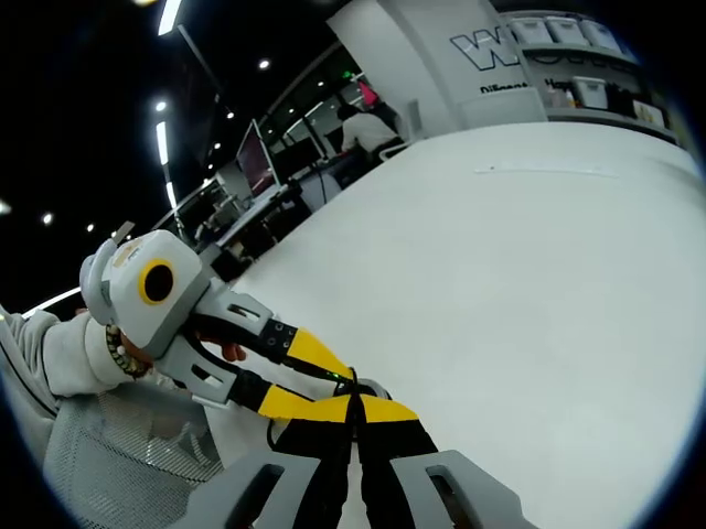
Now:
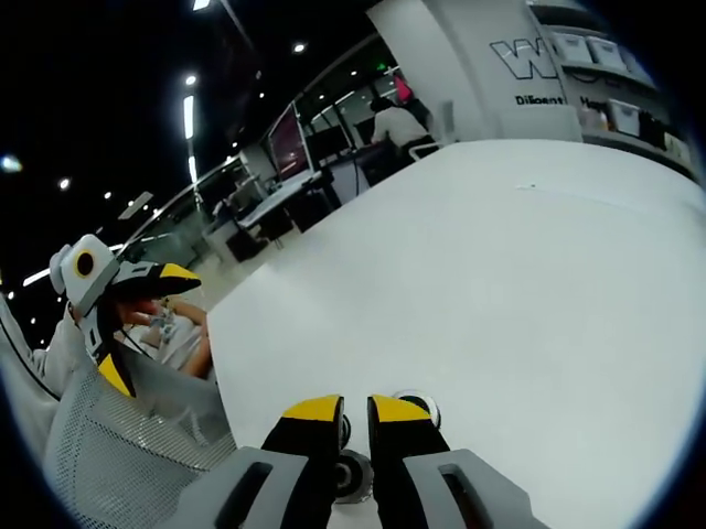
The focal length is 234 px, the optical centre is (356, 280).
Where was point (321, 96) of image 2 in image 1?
[291, 110]
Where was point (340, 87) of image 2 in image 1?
[308, 99]
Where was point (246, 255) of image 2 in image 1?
[231, 275]
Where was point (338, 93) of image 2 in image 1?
[307, 105]
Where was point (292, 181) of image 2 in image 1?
[262, 197]
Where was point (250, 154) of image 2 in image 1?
[227, 175]
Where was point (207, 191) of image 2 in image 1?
[188, 215]
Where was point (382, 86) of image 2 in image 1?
[349, 94]
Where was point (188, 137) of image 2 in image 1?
[163, 163]
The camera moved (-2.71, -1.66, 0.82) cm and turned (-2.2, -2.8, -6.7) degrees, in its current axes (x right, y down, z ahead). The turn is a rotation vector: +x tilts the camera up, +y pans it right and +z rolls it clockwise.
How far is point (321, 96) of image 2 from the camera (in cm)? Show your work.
Match in image 1: (291, 110)
Lens distortion: too large to triangulate
Estimated depth ≈ 319.9 cm
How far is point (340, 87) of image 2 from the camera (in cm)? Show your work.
Match in image 1: (308, 99)
Lens distortion: too large to triangulate
Estimated depth ≈ 294.7 cm
